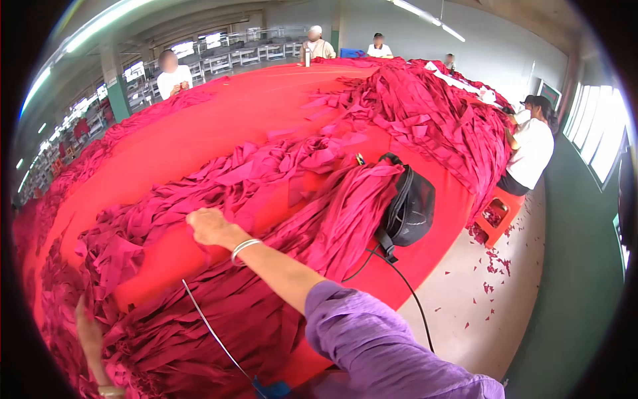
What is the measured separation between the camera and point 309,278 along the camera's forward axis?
264mm

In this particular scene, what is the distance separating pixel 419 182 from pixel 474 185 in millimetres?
329

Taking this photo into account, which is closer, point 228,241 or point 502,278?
point 228,241

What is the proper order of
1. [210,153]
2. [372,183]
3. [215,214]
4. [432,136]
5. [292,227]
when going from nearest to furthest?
1. [215,214]
2. [292,227]
3. [372,183]
4. [210,153]
5. [432,136]

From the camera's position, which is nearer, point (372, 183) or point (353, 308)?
point (353, 308)

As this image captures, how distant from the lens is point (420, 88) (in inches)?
33.03

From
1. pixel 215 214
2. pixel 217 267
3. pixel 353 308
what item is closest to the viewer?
pixel 353 308

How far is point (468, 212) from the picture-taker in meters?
0.57

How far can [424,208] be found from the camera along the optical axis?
0.54m

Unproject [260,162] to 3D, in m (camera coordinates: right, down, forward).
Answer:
(-0.203, -0.116, 0.620)

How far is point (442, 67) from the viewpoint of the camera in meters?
3.12

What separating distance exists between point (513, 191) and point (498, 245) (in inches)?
21.88

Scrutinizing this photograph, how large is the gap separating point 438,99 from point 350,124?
0.47m

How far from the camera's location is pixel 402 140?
82.5cm

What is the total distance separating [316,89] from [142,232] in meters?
1.29

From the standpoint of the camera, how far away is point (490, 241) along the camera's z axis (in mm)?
1317

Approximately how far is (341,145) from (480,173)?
1.974ft

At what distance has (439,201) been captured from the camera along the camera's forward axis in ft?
1.99

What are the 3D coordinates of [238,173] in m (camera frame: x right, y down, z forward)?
(-0.255, -0.075, 0.569)

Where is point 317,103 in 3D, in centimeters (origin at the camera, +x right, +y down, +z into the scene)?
(-4.0, -53.4, 106.2)

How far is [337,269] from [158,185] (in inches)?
24.14

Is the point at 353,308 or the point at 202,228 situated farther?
the point at 202,228

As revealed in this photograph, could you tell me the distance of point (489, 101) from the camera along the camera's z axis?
1.90 meters
